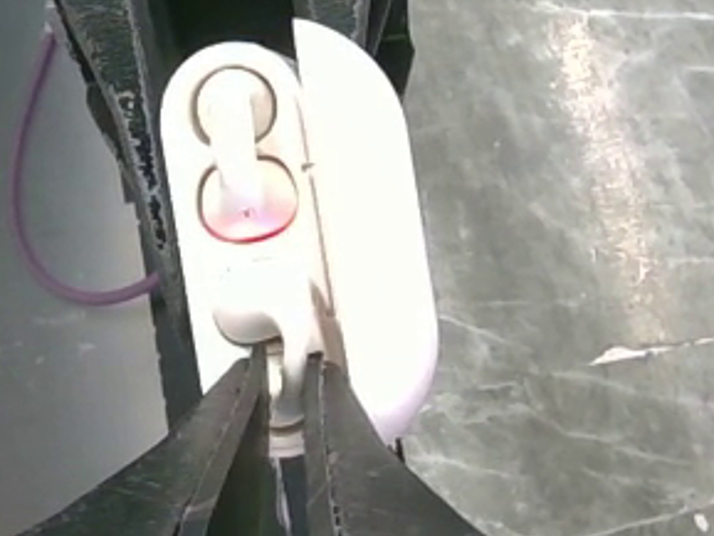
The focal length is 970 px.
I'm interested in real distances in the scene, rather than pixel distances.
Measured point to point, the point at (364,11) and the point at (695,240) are 37.8 cm apart.
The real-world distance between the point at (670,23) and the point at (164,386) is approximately 33.4 cm.
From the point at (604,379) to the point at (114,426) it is 25.6 cm.
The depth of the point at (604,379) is 49.0 cm.
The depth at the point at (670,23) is 52.5 cm.
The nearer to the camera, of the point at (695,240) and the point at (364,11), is the point at (364,11).
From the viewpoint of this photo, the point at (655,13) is 52.8 cm away.
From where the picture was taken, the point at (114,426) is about 51.7 cm away.
